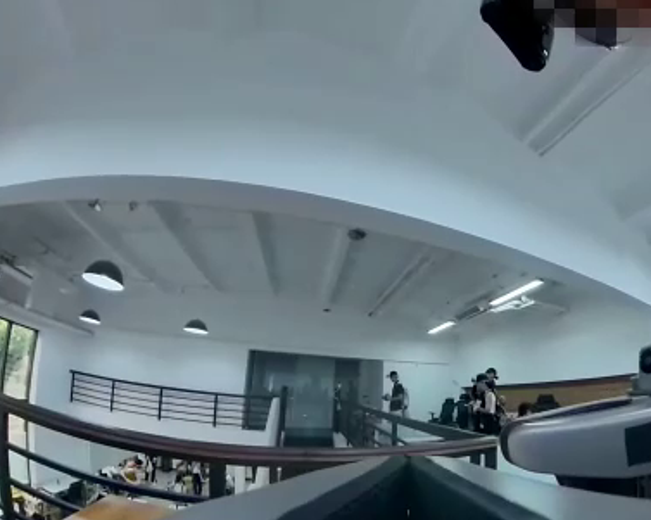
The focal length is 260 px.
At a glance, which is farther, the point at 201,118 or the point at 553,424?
the point at 201,118

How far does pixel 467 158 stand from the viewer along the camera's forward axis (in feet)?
5.727

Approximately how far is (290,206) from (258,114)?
26.92 inches

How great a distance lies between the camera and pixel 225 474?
835 millimetres

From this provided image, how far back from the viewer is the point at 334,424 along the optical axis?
5.560 meters

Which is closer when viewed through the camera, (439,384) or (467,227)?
(467,227)

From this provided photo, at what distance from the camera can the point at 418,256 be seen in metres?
4.351

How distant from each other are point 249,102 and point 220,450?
6.290 feet

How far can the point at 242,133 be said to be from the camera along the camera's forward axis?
1.552 m

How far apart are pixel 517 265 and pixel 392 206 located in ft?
3.422

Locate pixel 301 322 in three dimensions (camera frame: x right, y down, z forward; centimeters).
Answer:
(-60.0, 143.4, 614.2)

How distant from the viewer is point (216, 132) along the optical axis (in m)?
1.543

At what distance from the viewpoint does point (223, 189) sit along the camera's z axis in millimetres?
1412

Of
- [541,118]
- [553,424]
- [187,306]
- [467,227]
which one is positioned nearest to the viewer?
[553,424]

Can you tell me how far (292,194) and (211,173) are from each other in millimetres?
436

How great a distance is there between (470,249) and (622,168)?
2.492m

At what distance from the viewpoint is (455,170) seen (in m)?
1.662

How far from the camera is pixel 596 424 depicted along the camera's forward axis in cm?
5.3

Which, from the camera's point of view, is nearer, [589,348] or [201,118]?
[201,118]

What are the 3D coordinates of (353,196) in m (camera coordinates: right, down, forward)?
(0.137, -0.340, 1.411)

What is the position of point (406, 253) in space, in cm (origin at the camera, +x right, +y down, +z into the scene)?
(141.9, -15.8, 454.9)

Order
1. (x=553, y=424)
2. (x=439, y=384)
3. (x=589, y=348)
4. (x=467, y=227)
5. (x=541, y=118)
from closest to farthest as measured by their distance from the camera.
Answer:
(x=553, y=424), (x=467, y=227), (x=541, y=118), (x=589, y=348), (x=439, y=384)

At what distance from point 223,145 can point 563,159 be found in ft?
10.015
